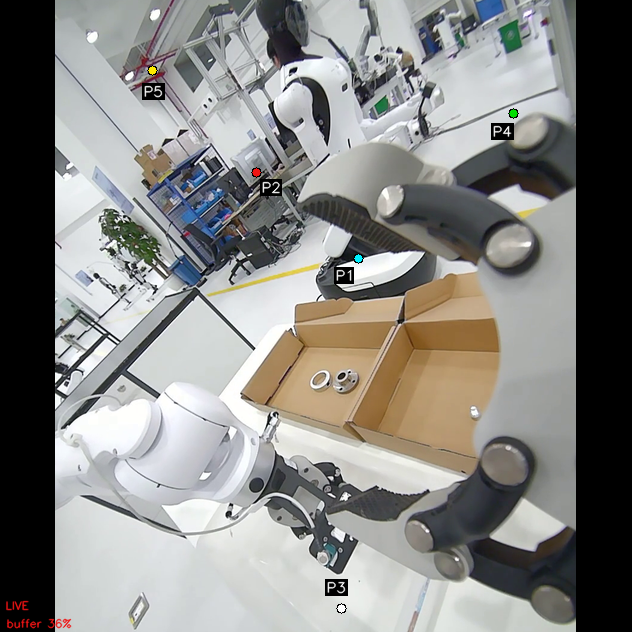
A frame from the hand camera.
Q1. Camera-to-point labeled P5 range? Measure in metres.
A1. 6.16 m

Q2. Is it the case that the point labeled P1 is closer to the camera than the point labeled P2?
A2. yes

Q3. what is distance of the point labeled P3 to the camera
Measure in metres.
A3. 0.30 m

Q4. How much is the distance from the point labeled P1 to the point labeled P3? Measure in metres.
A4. 1.76 m

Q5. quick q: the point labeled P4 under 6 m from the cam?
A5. yes

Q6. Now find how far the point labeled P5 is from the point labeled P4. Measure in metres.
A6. 6.88 m

